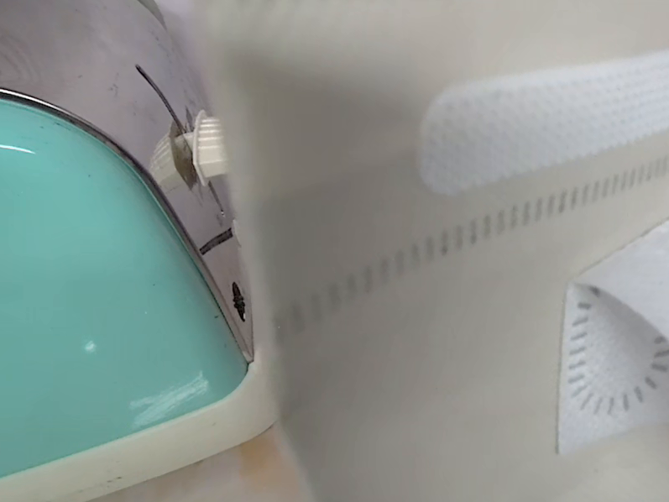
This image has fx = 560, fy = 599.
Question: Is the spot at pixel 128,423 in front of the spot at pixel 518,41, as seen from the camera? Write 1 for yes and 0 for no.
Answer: 0

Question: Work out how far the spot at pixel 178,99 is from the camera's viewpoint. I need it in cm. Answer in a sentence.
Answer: It's 30.9 cm away.

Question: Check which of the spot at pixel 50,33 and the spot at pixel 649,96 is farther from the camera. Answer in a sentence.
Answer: The spot at pixel 50,33 is the more distant one.

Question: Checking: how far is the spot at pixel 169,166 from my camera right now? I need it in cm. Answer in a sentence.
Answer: The depth is 26.9 cm.

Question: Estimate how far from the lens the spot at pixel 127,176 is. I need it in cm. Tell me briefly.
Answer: Estimated at 23.5 cm.

